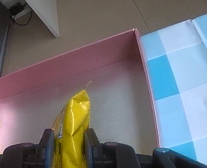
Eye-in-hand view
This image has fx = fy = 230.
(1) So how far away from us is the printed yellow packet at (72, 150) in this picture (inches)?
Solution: 4.8 in.
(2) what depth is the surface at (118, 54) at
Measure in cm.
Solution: 28.2 cm.
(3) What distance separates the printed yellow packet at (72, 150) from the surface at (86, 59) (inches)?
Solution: 7.1 in.
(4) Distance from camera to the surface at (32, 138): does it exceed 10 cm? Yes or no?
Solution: Yes.
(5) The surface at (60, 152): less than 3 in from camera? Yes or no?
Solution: No.
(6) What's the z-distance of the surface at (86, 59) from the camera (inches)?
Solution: 11.3 in.
